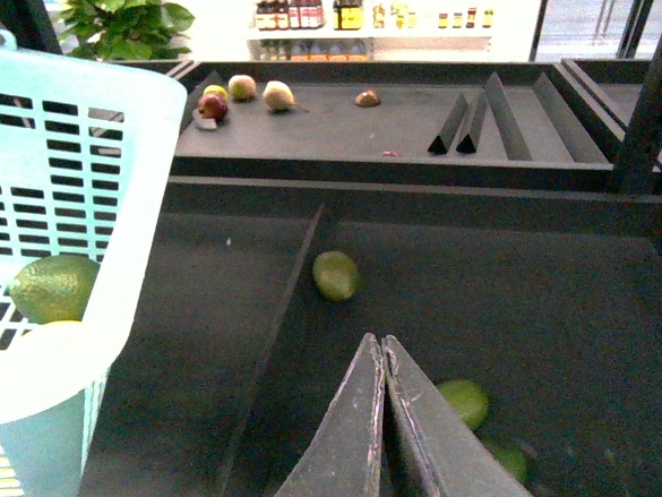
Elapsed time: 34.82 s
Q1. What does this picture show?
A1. A gripper reaches over dark display bins holding a few pieces of green produce, with a pale teal basket on the left and shelves of bottles and jars in the background.

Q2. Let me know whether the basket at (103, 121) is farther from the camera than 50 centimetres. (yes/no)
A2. No

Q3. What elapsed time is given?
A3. The elapsed time is 34.82 s.

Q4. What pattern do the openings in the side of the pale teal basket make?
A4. They form a grid of rows of narrow horizontal slots.

